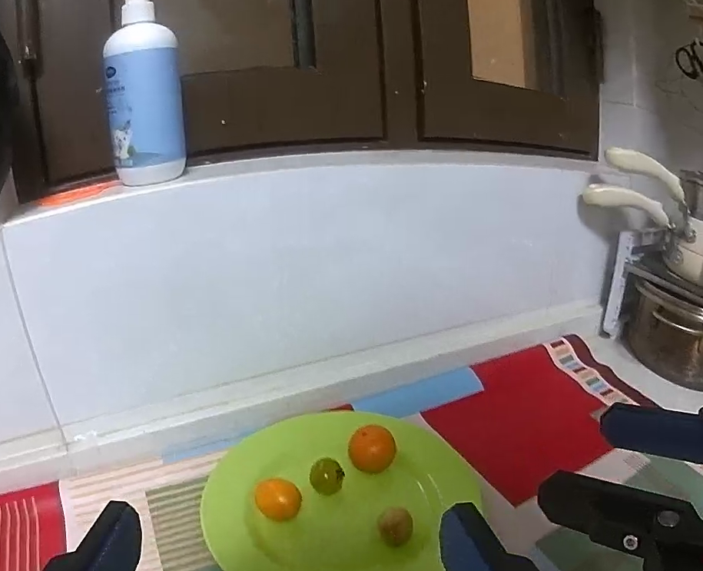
Please tell me the depth of the spot at pixel (542, 478) as seen from the camera. Answer: The depth of the spot at pixel (542, 478) is 37.3 cm.
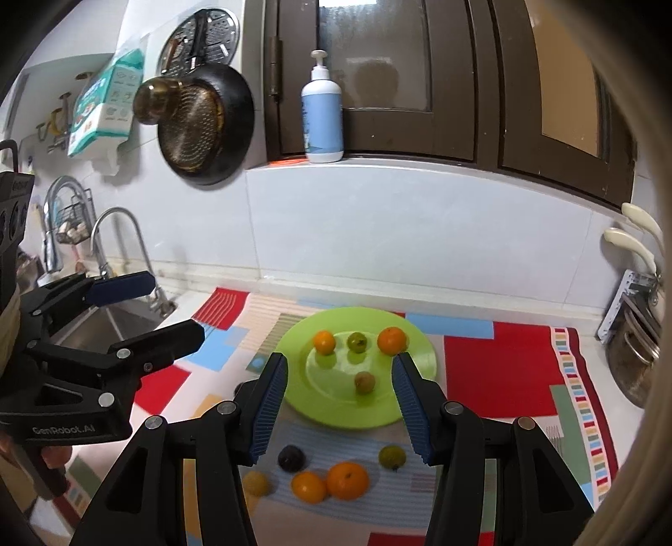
Please tell me the depth of the spot at pixel (294, 168) as seen from the camera. Answer: The depth of the spot at pixel (294, 168) is 35.4 cm.
